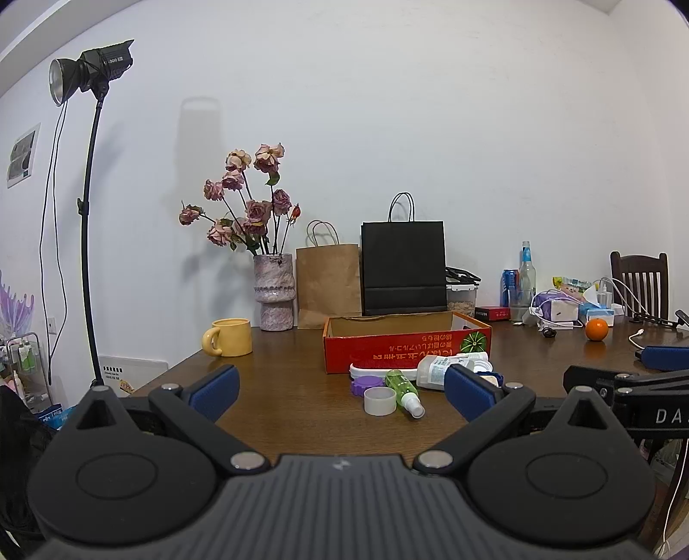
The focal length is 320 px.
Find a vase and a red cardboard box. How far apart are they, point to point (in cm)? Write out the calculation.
Vase: pixel (274, 278), depth ≈ 96.7 cm
Red cardboard box: pixel (388, 341), depth ≈ 57.8 cm
Gap across the image ≈ 31.9 cm
Depth gap = 96.7 - 57.8 = 38.9 cm
Distance = √(gap across the image² + depth gap²) = √(31.9² + 38.9²) = 50.3 cm
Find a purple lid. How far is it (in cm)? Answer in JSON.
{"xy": [364, 384], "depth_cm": 48.4}
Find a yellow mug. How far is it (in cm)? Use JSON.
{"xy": [231, 335], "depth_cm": 70.3}
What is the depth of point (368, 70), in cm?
101.8
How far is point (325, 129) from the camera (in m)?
1.043
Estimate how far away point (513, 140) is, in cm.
101.3
